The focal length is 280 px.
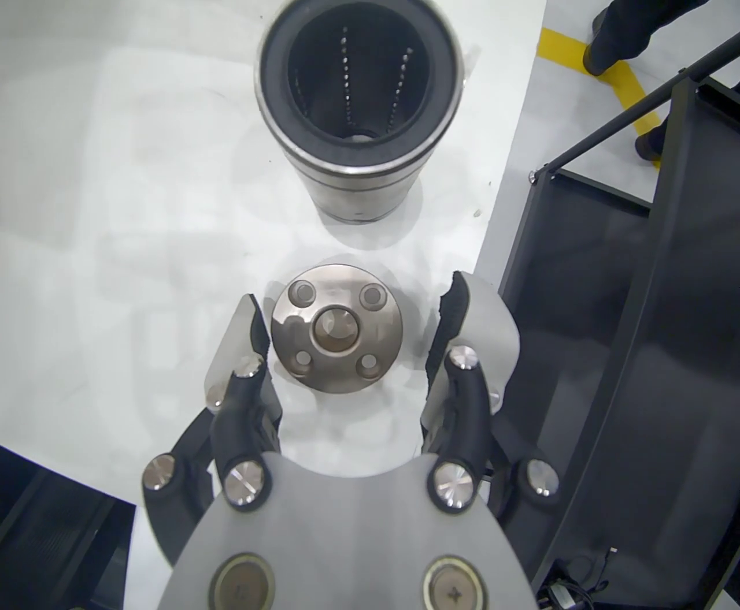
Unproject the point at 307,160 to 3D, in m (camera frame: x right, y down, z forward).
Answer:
(-0.013, -0.031, 0.064)

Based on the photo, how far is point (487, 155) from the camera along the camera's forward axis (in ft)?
0.421

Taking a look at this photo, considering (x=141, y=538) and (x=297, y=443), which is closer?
(x=297, y=443)

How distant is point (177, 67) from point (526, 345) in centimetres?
80.9

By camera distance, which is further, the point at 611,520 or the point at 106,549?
the point at 106,549

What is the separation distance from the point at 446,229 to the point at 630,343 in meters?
0.375

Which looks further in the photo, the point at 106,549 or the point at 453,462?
the point at 106,549

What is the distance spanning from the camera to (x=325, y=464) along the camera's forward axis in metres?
0.142

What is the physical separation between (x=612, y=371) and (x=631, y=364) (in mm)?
24

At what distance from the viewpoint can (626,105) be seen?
72.1 centimetres

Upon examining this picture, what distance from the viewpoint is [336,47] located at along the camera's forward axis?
0.075m

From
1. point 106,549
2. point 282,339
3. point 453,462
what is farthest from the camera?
point 106,549

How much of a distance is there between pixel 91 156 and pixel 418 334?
0.626 feet

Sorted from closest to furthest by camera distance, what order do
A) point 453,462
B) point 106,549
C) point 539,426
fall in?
point 453,462, point 106,549, point 539,426

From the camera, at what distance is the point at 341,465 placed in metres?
0.142

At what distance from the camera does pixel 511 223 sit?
745mm

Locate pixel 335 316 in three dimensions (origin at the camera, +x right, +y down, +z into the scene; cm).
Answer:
(-1.1, 1.0, 12.2)

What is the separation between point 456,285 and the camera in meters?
0.108

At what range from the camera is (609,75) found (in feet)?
2.355

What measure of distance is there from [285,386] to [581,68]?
44.71 inches

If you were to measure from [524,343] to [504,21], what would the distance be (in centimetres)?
72.5

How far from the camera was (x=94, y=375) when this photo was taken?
14.2 cm

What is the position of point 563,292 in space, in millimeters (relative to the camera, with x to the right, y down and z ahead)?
(528, -4, 691)
